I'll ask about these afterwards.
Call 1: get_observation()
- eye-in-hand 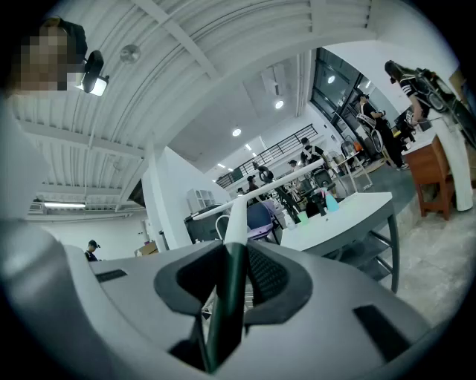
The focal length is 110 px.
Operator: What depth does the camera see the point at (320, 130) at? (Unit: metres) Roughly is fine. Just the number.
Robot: 4.7
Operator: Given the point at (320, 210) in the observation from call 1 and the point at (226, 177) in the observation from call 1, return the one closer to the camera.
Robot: point at (320, 210) in the observation from call 1
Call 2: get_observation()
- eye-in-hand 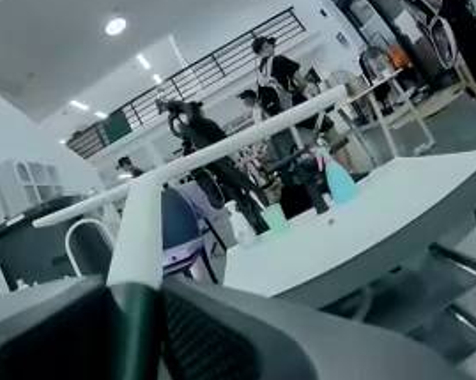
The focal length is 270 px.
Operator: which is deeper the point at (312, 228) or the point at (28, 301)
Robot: point at (312, 228)
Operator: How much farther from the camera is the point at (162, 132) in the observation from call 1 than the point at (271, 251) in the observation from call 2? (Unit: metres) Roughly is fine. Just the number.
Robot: 0.7
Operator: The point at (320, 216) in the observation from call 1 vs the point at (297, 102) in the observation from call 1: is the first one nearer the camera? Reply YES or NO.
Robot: YES
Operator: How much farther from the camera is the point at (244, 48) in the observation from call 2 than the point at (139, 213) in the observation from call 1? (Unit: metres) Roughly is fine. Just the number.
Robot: 2.4
